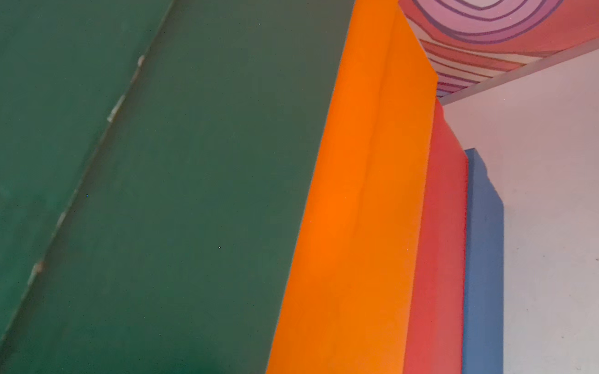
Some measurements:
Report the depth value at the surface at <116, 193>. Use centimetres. Looks like 7.4 cm.
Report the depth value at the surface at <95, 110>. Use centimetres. Looks like 7.4 cm.
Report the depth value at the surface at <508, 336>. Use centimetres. Looks like 37.1 cm.
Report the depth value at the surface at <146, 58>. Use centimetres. Looks like 8.8 cm.
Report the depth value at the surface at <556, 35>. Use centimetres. Looks like 51.1 cm.
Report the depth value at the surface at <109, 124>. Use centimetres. Looks like 7.6 cm.
